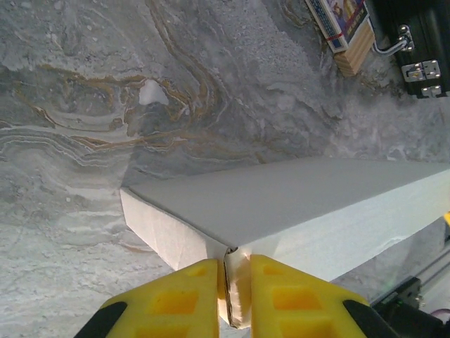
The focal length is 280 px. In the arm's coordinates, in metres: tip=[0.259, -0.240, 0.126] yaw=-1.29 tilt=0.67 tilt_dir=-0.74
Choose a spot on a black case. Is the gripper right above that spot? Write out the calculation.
Black case: pixel (425, 65)
Spot straight below the gripper: (195, 246)
Gap right in the image ≈ 0.355 m
Gap up in the image ≈ 0.136 m
Image right, in the arm's axes = (cos(yaw), sin(yaw)) = (cos(-1.29), sin(-1.29)) = (0.277, -0.961)
Image up, in the arm's axes = (-sin(yaw), cos(yaw)) = (0.961, 0.277)
Move = gap right × image right + gap up × image up = 0.355 × (0.277, -0.961) + 0.136 × (0.961, 0.277) = (0.229, -0.303) m
New position = tip + move = (0.259, -0.240) + (0.229, -0.303) = (0.488, -0.543) m
Length of the move = √(0.229² + (-0.303)²) = 0.380 m
Lined up (within 0.02 m)? 0.380 ≥ 0.02, so no
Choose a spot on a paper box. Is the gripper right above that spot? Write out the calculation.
Paper box: pixel (319, 215)
Spot straight below the gripper: (195, 246)
Gap right in the image ≈ 0.043 m
Gap up in the image ≈ 0.013 m
Image right, in the arm's axes = (cos(yaw), sin(yaw)) = (cos(-1.29), sin(-1.29)) = (0.277, -0.961)
Image up, in the arm's axes = (-sin(yaw), cos(yaw)) = (0.961, 0.277)
Move = gap right × image right + gap up × image up = 0.043 × (0.277, -0.961) + 0.013 × (0.961, 0.277) = (0.024, -0.038) m
New position = tip + move = (0.259, -0.240) + (0.024, -0.038) = (0.283, -0.278) m
Length of the move = √(0.024² + (-0.038)²) = 0.045 m
Lined up (within 0.02 m)? 0.045 ≥ 0.02, so no
